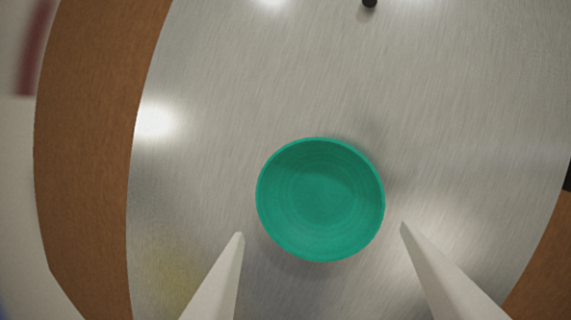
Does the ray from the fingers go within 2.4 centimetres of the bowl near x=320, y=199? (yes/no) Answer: no
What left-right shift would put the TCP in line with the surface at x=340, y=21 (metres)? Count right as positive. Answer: 0.031
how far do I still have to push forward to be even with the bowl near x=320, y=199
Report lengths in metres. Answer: 0.097
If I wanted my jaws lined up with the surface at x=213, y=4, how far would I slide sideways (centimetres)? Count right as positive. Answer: -12.6
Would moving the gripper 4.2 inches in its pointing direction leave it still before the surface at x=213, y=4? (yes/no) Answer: yes
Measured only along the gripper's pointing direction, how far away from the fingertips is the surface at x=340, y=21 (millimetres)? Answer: 157
